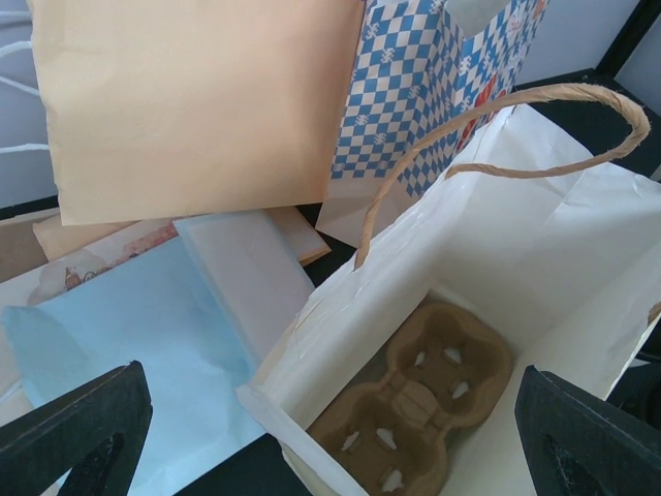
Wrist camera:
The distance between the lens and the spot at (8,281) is 39.8 centimeters.
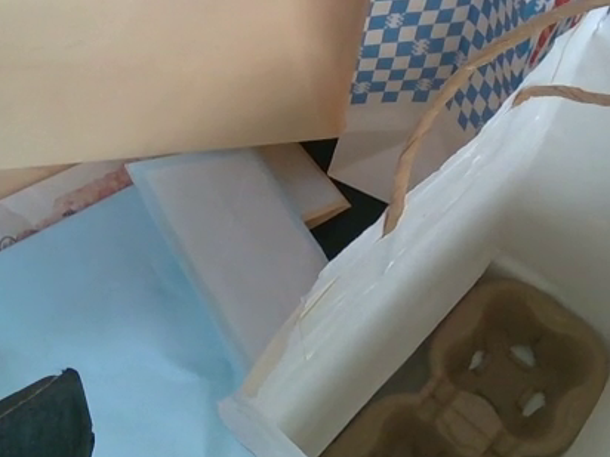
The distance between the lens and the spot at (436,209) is 21.9 centimeters.
